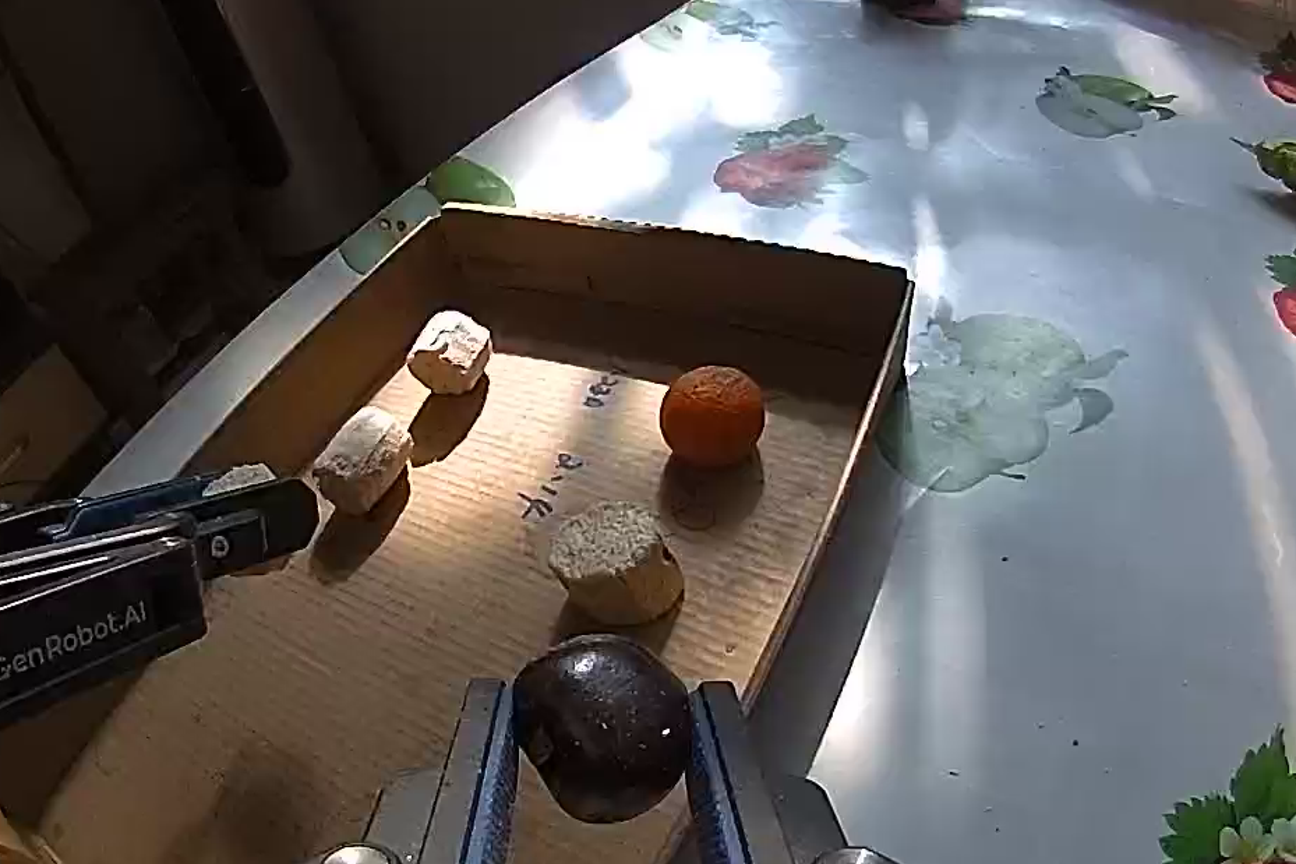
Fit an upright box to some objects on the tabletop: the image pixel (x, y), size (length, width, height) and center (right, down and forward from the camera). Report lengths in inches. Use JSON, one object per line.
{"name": "small orange fruit", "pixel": [712, 416], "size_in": [1.2, 0.9, 1.1], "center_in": [0.8, 0.0, 10.3]}

